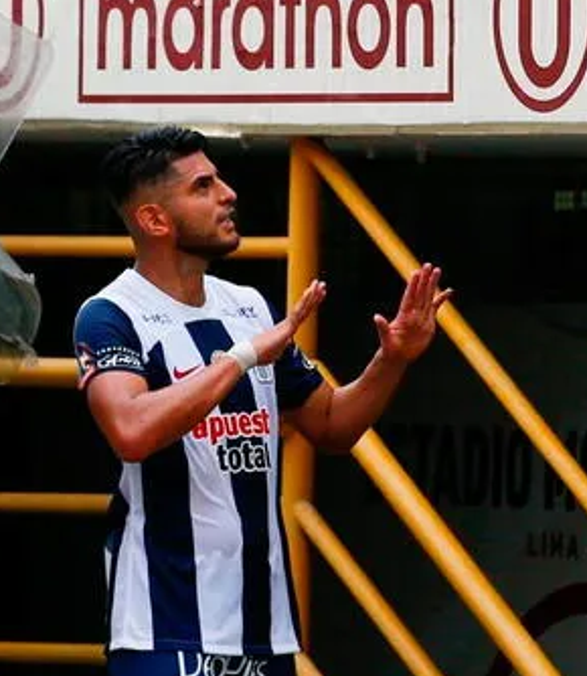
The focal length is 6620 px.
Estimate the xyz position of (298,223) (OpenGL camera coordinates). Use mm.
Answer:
(14, 313, -18138)

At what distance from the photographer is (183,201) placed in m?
14.9

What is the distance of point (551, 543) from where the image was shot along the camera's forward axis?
20366mm

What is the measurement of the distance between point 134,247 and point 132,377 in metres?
2.24

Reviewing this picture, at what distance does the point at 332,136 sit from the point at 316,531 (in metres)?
1.07

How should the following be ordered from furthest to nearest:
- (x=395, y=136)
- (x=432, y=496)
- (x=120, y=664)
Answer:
(x=432, y=496)
(x=395, y=136)
(x=120, y=664)

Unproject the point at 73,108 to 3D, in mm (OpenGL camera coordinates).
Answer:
(-607, 635, -18300)

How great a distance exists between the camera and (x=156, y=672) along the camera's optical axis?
1459cm

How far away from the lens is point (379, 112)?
17525mm

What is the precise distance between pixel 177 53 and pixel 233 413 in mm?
3274

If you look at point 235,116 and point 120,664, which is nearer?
point 120,664

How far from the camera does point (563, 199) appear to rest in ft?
69.5

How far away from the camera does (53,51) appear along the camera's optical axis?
18297 millimetres

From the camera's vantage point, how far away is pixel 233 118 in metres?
17.9

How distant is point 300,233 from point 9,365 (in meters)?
1.50

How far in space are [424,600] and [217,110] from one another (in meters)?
3.63

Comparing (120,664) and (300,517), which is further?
(300,517)

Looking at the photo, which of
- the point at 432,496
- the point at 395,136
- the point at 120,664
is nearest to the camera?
the point at 120,664

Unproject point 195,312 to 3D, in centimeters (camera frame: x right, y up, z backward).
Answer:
(-22, 6, -1501)

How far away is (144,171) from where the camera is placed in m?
15.1

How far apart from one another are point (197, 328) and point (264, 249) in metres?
3.11

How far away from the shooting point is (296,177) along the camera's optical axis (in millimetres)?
18120

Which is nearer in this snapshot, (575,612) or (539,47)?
(539,47)
